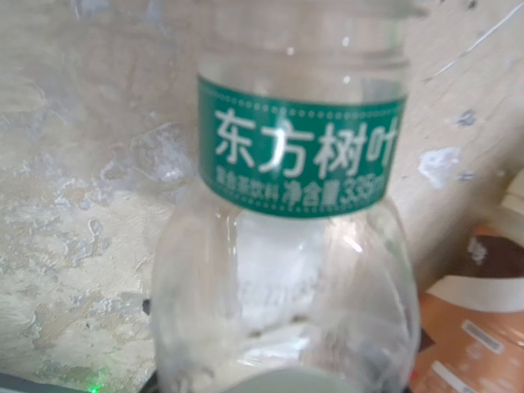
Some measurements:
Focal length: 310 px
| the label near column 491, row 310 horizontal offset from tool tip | 0.081 m to the right |
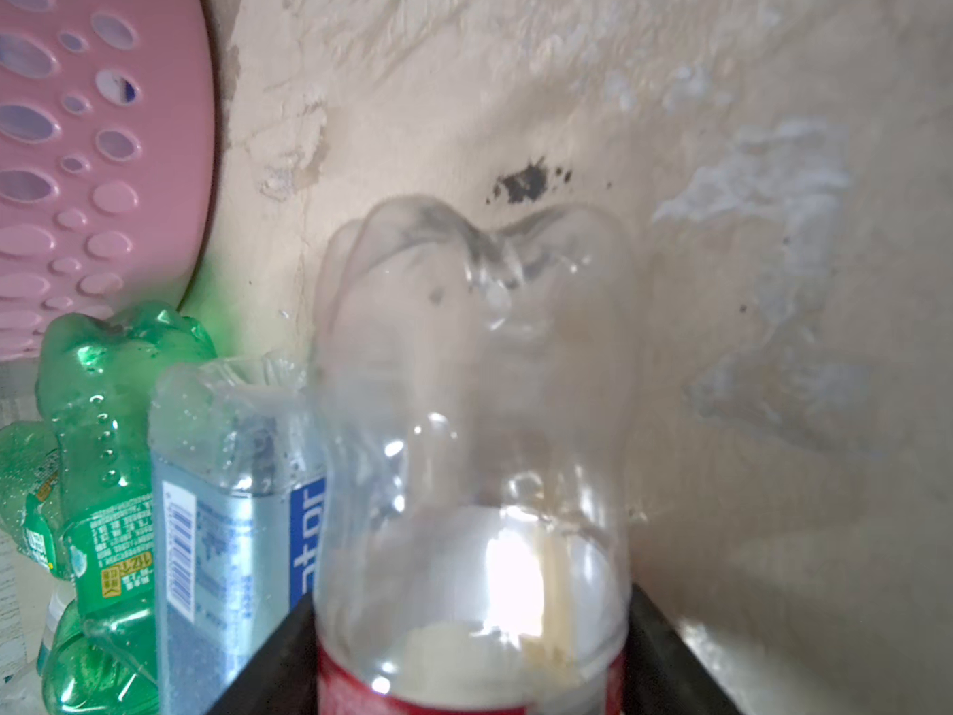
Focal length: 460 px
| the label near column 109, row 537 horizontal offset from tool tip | 0.122 m to the left |
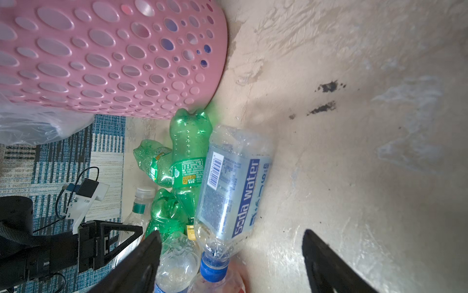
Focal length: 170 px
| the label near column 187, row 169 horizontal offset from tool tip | 0.052 m to the left |
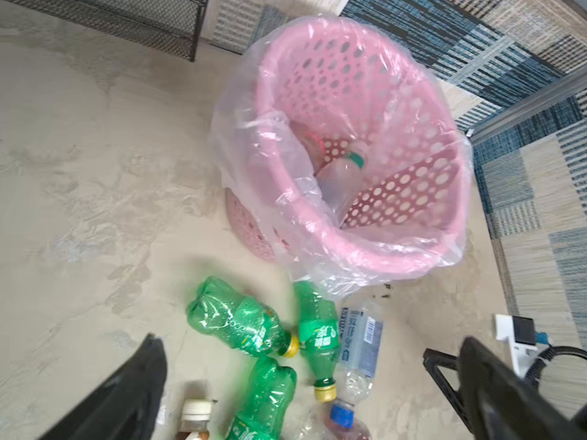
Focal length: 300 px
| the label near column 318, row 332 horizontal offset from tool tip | 0.011 m to the right |
